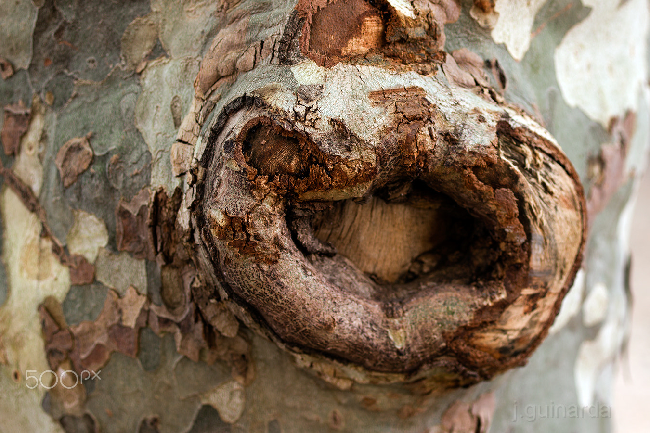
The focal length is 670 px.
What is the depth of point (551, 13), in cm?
32.2
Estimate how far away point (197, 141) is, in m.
0.27
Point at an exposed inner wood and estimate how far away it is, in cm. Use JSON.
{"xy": [397, 234], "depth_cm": 29.9}
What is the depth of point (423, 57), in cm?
26.8
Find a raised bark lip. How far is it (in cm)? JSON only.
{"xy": [368, 344], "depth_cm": 26.7}
